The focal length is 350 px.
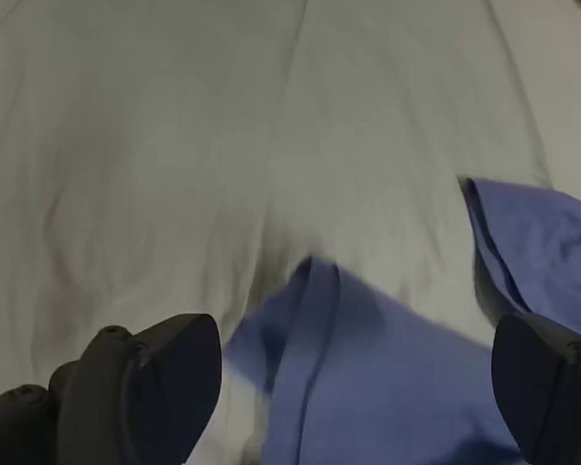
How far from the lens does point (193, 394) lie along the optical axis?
9.5 cm

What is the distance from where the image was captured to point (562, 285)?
0.194 meters

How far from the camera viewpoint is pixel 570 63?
305mm

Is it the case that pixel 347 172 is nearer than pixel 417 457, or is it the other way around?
pixel 417 457

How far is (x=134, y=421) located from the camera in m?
0.064

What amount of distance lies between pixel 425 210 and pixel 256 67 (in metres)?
0.149

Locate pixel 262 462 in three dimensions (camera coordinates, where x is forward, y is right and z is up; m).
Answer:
(0.147, -0.018, -0.109)

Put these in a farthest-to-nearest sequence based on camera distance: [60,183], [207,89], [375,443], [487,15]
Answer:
[487,15] → [207,89] → [60,183] → [375,443]

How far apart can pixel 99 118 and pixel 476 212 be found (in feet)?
0.824

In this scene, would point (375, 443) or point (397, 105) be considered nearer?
point (375, 443)

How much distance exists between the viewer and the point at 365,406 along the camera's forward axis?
0.519 ft

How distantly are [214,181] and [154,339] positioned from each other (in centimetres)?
12.0

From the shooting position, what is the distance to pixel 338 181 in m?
0.203

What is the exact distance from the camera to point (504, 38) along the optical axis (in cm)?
28.9

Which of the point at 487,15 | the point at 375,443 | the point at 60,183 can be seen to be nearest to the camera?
the point at 375,443

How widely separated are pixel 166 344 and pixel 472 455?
0.176m

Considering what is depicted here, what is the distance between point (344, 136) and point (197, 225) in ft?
0.347

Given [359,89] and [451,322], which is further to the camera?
[359,89]

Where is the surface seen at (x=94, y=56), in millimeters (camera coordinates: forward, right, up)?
(208, -146, 116)

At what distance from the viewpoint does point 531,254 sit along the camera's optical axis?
0.648 feet

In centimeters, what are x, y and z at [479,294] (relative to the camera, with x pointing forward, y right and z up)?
(19.2, 11.2, -4.2)

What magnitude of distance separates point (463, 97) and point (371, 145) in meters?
0.106

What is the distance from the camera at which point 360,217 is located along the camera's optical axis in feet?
0.650
